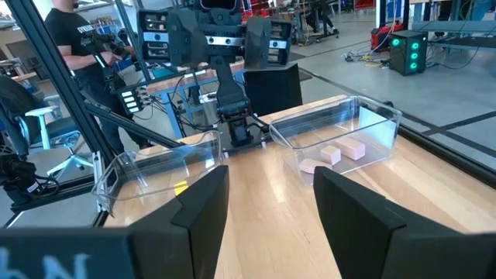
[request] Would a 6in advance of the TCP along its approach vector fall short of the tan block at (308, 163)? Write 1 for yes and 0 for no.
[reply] 1
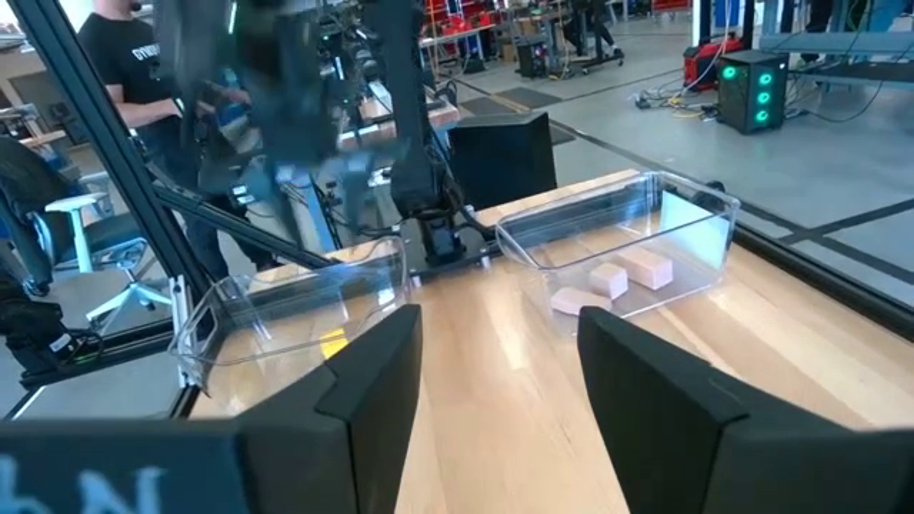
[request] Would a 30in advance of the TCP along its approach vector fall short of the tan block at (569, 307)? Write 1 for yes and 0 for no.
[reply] 0
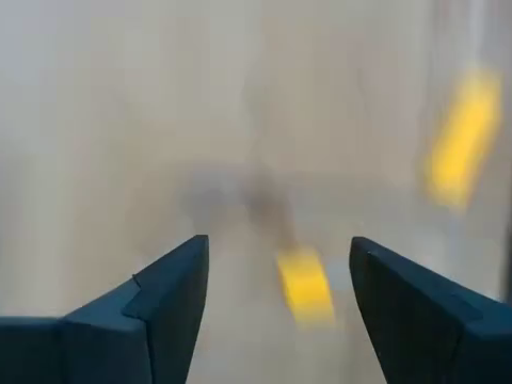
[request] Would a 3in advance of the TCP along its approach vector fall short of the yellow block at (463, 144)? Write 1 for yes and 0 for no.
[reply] 1
